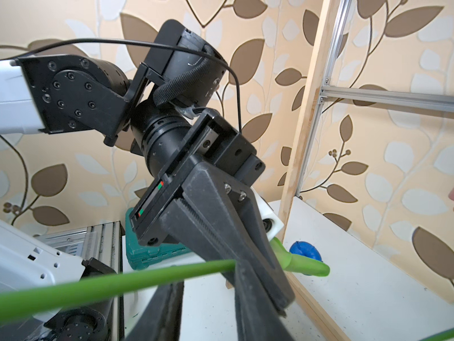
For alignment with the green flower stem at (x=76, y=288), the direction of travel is left.
